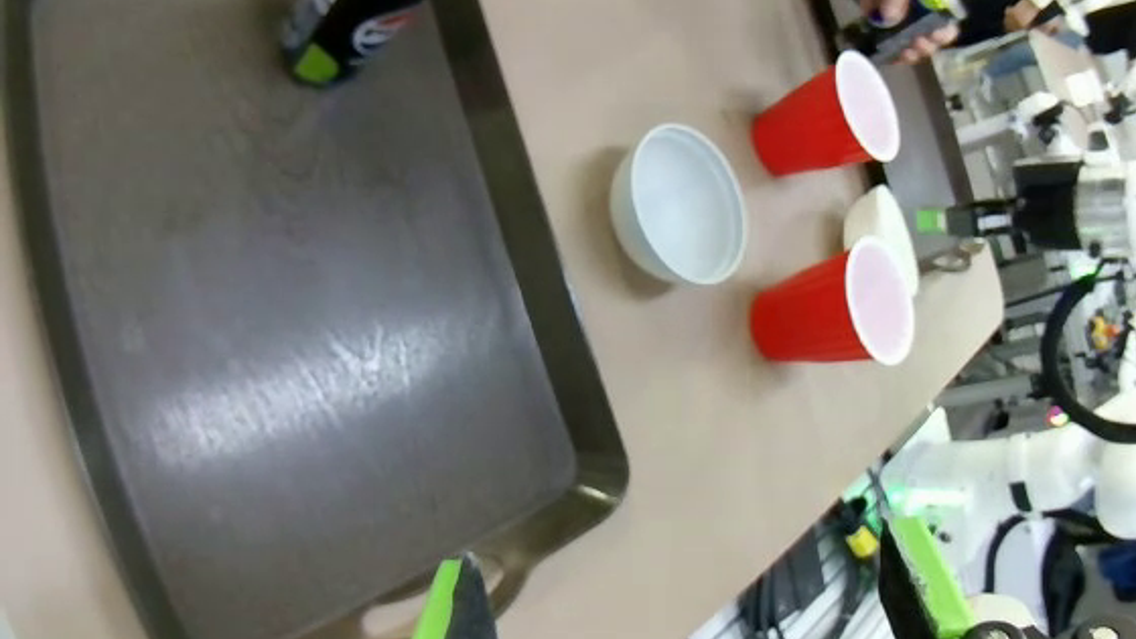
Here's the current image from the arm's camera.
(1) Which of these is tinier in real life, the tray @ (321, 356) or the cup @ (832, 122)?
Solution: The cup
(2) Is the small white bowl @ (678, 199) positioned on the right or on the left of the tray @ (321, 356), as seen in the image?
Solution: Right
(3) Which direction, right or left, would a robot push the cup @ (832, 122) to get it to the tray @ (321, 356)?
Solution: Left
